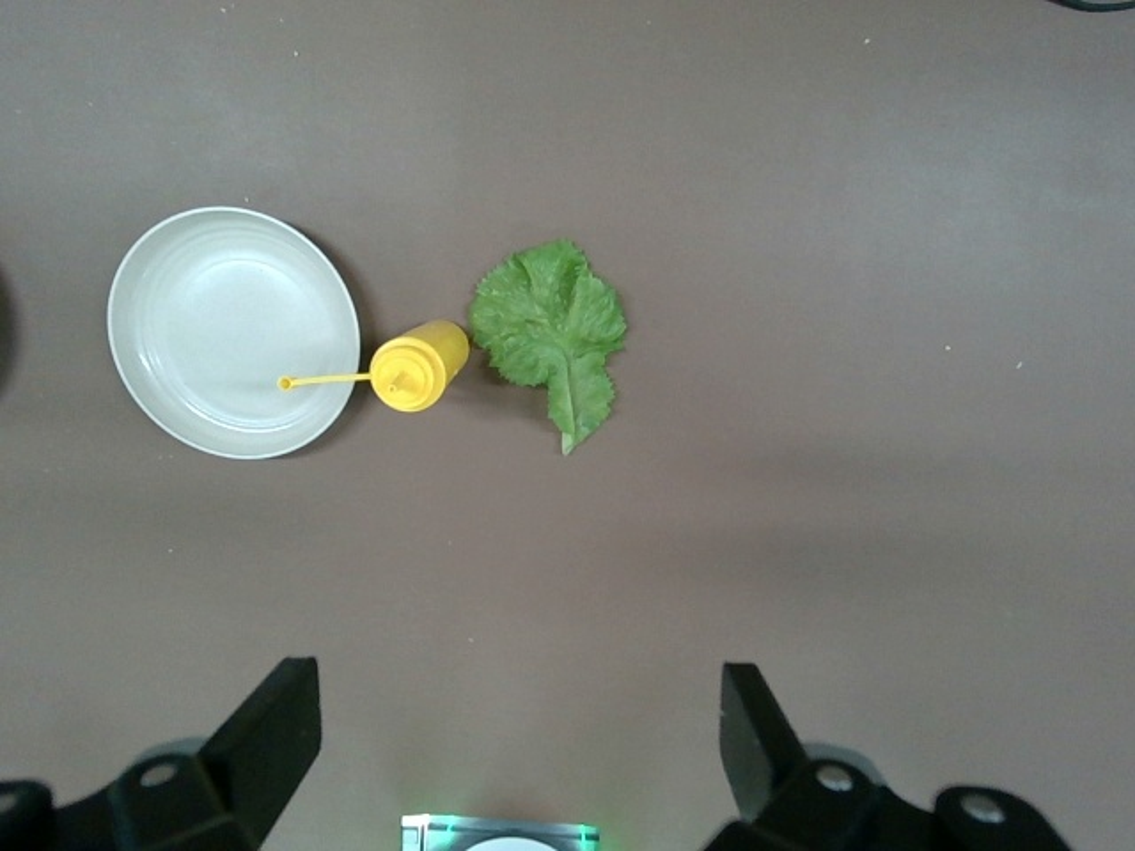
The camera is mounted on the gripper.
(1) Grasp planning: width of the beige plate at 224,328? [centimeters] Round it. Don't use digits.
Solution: twenty centimetres
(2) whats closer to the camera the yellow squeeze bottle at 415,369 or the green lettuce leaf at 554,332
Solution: the yellow squeeze bottle
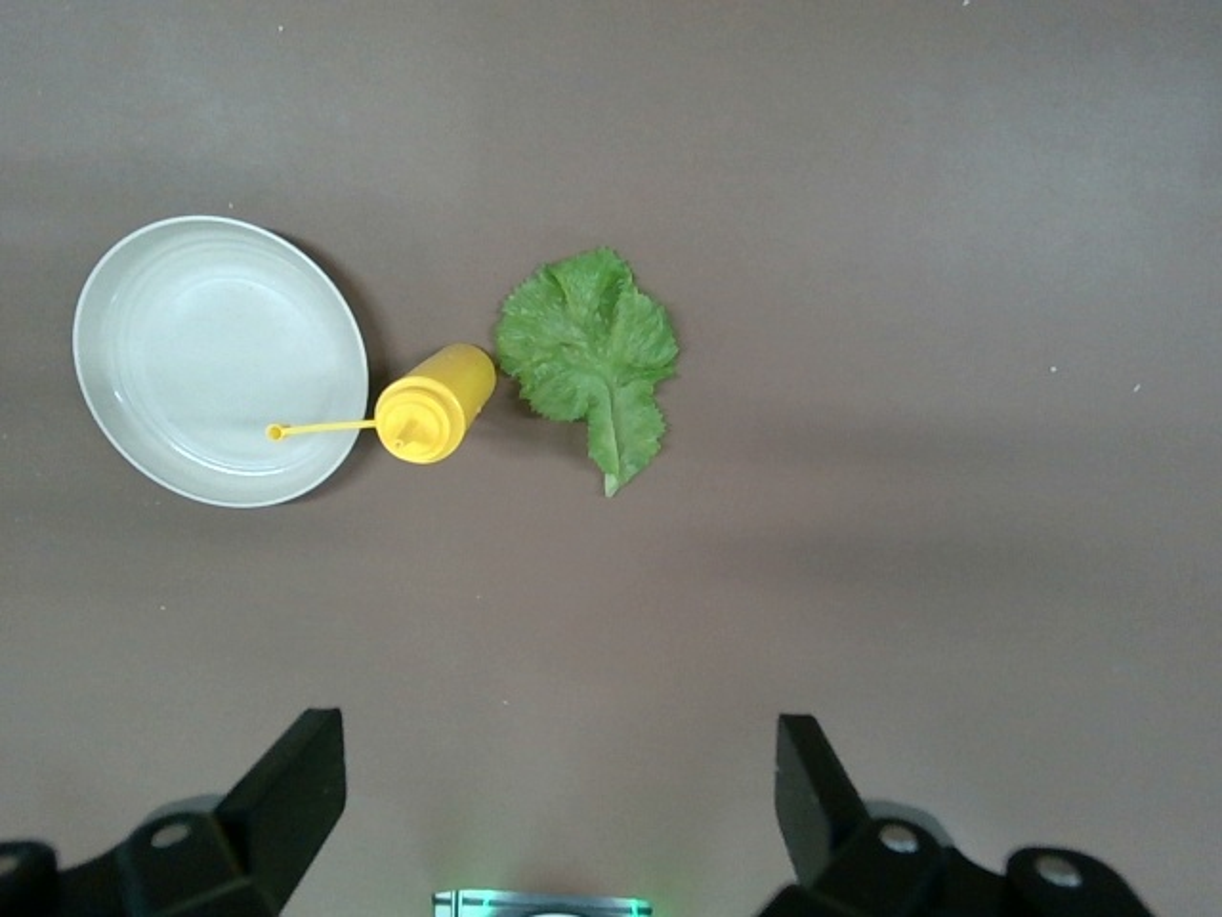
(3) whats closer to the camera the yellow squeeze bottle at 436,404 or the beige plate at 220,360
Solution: the yellow squeeze bottle
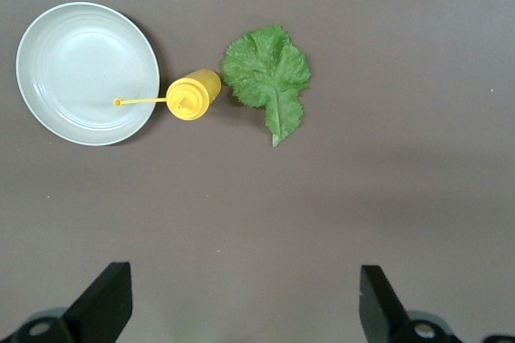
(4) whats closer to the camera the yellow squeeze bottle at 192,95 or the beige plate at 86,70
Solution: the yellow squeeze bottle
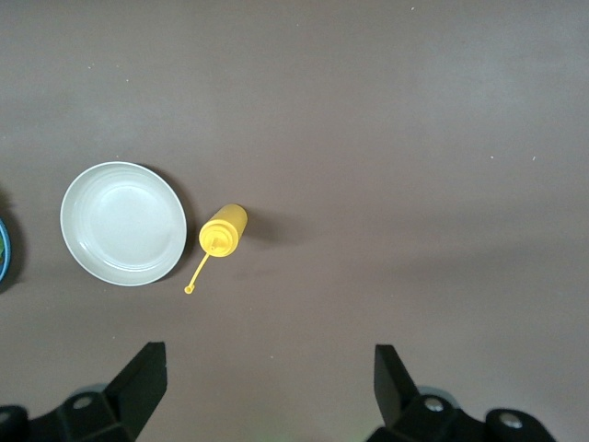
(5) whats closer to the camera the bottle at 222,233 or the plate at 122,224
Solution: the bottle
